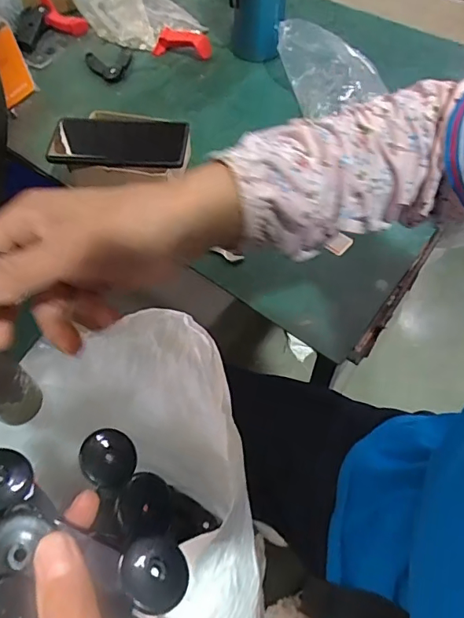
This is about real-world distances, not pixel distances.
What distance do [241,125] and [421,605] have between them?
563 mm

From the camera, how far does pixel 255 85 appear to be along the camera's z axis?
709 mm

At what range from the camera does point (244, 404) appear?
602 millimetres

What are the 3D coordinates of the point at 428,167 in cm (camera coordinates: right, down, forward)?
(12.7, -9.2, 31.9)

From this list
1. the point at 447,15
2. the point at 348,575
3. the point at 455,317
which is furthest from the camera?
the point at 455,317

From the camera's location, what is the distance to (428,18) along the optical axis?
866 millimetres

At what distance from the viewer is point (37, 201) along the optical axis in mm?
245

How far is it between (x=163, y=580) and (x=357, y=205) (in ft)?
0.81

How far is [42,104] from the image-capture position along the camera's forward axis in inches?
25.66

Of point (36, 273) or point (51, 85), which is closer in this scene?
point (36, 273)

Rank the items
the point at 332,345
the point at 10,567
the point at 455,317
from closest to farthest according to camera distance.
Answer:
the point at 10,567, the point at 332,345, the point at 455,317

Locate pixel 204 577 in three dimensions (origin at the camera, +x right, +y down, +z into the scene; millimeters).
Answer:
(-20, 190, 359)

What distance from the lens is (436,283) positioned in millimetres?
1567

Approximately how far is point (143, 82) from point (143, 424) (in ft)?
1.56

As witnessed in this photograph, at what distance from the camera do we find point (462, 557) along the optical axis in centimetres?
29.6

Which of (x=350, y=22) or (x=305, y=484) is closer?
(x=305, y=484)

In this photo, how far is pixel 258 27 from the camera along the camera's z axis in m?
0.71

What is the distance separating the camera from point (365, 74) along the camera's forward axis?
2.223 ft

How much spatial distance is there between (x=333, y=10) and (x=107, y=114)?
1.793 ft

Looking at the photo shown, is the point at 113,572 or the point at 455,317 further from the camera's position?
the point at 455,317

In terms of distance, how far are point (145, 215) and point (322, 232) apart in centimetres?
13.9

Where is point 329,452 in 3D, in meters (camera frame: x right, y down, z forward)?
(0.115, 0.169, 0.596)

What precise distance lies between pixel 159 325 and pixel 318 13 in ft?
2.44
